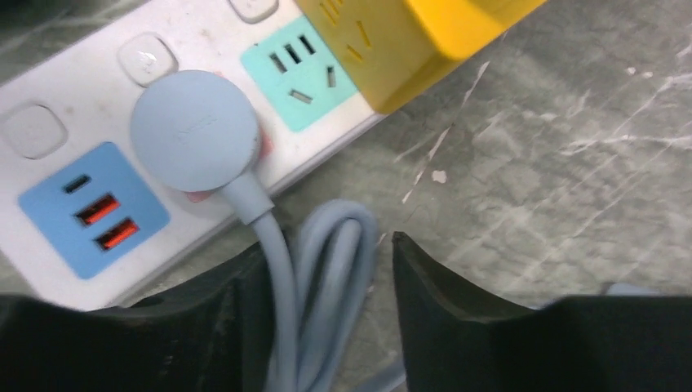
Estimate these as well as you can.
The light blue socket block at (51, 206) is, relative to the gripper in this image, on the left.
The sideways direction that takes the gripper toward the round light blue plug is left.
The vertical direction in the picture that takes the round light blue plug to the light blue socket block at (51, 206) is down.
